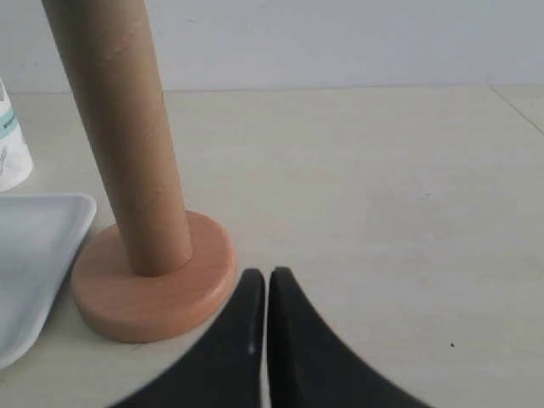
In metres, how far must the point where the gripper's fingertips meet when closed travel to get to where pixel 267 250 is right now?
0.251

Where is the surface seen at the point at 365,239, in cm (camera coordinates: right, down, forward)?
(8.6, 4.9, 37.9)

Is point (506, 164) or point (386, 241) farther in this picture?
point (506, 164)

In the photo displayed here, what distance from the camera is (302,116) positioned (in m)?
0.587

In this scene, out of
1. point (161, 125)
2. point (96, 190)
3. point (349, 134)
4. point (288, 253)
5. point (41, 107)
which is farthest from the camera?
point (41, 107)

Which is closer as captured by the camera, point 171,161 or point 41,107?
point 171,161

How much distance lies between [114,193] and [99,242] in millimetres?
92

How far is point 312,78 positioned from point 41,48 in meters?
0.408

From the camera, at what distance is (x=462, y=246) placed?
0.369 meters

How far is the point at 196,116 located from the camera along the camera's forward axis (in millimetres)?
594

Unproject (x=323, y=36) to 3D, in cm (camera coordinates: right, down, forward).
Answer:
(7.7, -21.9, 61.6)

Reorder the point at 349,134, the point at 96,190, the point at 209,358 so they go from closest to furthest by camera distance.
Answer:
the point at 209,358 < the point at 96,190 < the point at 349,134

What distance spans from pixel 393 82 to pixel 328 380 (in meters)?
0.651

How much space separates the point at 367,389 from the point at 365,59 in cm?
62.9

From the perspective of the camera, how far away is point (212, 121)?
0.578 metres

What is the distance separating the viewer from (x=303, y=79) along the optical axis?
657mm

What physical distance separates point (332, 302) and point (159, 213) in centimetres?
14.7

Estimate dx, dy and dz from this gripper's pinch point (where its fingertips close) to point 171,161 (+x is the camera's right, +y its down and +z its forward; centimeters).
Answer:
(-6.6, -4.8, 15.9)

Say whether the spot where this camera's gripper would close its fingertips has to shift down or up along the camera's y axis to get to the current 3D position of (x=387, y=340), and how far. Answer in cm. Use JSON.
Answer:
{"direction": "down", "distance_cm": 7.6}

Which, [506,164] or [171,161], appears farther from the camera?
[506,164]

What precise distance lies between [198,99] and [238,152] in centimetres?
17.2

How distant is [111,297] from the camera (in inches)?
11.94

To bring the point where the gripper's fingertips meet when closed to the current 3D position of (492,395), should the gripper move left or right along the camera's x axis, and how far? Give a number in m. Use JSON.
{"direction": "right", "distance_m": 0.138}

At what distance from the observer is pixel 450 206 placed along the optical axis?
415mm

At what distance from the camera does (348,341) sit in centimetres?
29.5

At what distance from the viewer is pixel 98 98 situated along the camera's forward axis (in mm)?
231

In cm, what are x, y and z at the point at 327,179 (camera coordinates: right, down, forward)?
(6.2, -0.6, 45.8)
